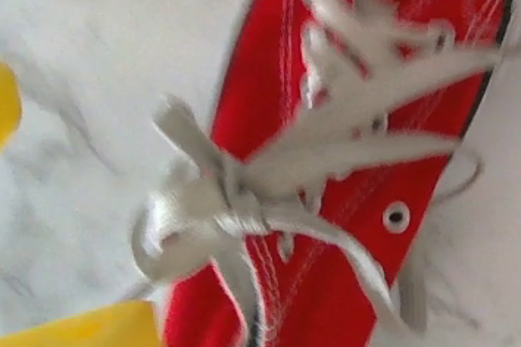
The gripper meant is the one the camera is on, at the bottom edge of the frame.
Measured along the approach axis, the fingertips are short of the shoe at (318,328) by 57 mm.
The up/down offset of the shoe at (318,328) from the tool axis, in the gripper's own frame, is 55 mm down.
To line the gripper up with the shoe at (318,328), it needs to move 9 mm left.
